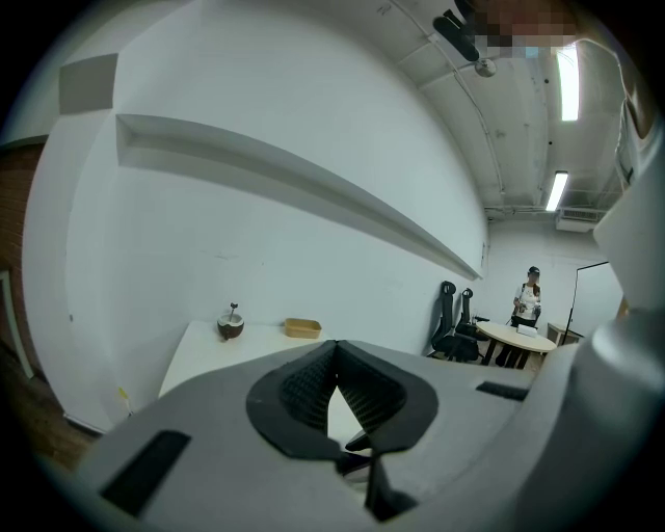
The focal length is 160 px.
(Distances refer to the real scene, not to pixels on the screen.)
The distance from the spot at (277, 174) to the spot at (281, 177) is 0.020 metres.
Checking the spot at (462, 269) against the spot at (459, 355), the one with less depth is the spot at (459, 355).
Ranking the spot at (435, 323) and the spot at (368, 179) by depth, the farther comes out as the spot at (435, 323).
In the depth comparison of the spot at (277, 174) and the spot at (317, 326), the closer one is the spot at (277, 174).
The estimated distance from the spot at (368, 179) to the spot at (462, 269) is 2.406 metres.
